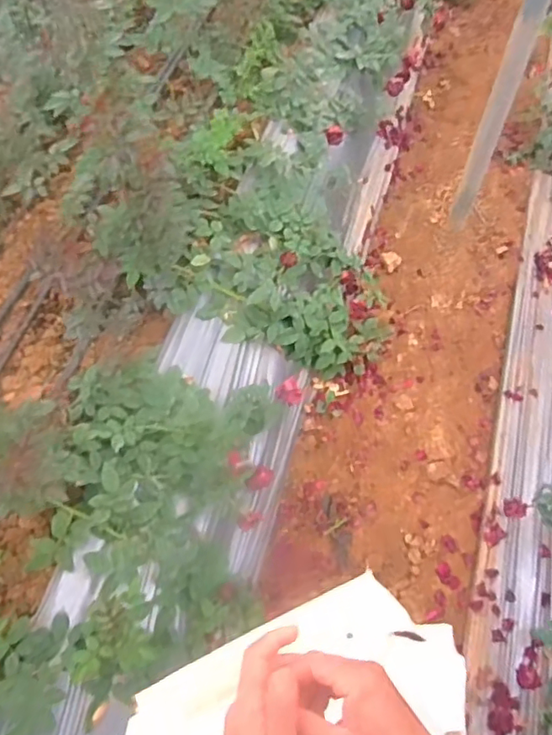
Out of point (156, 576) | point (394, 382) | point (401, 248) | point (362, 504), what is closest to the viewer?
point (156, 576)

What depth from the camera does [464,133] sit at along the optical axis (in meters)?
2.119

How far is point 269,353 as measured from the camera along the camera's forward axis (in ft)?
4.638

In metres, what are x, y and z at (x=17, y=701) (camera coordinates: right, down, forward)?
(-0.410, 0.532, 0.910)

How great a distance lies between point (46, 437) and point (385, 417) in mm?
856

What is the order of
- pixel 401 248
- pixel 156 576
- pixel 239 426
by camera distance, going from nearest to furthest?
pixel 156 576
pixel 239 426
pixel 401 248

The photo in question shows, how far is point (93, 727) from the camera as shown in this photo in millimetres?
971

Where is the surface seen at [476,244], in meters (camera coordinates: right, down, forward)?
(0.631, -0.384, 1.822)

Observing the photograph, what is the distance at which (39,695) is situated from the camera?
3.025 ft

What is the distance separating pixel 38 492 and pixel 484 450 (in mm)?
1119

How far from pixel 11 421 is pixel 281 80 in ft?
4.374

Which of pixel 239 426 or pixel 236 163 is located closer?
pixel 239 426

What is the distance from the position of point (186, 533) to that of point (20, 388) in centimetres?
48.1

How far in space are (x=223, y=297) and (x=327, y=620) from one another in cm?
83.9

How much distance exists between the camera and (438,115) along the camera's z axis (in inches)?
85.53

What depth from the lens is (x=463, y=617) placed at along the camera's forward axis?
1293 mm

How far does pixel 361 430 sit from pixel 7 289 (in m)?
0.932

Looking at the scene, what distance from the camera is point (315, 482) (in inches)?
56.61

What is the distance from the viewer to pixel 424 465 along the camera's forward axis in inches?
58.54

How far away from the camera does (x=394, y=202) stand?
1.927 m

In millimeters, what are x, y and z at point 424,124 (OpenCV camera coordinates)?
(544, -884, 2141)

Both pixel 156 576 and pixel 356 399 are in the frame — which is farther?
pixel 356 399

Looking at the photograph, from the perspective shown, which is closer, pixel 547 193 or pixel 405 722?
pixel 405 722
